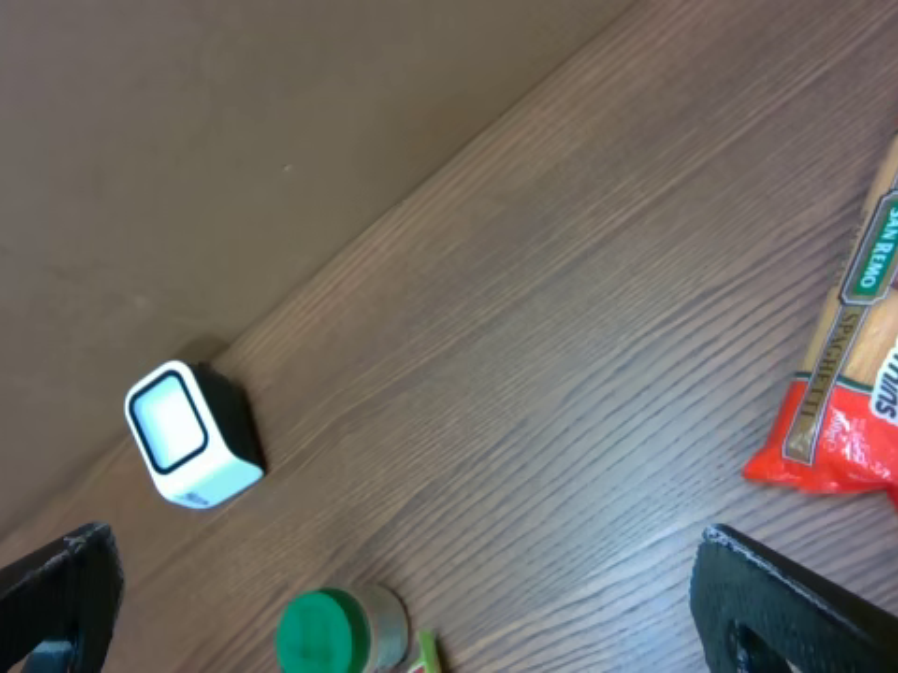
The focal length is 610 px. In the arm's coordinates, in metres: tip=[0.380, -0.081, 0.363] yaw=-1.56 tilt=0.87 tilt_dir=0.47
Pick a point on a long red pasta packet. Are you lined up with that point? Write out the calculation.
Long red pasta packet: at (863, 432)
Where the gripper would land if lowered vertically: (662, 545)
Offset right in the picture ≈ 0.117 m
Offset up in the picture ≈ 0.060 m
Picture right, in the arm's axes = (cos(yaw), sin(yaw)) = (cos(-1.56), sin(-1.56)) = (0.011, -1.000)
Picture up, in the arm's axes = (-sin(yaw), cos(yaw)) = (1.000, 0.011)
Move = offset right · picture right + offset up · picture up = 0.117 · (0.011, -1.000) + 0.060 · (1.000, 0.011) = (0.061, -0.116) m
New position = tip + move = (0.380, -0.081) + (0.061, -0.116) = (0.441, -0.197) m
Length of the move = √(0.061² + (-0.116)²) = 0.131 m
Lined up (within 0.02 m)? 0.131 ≥ 0.02, so no
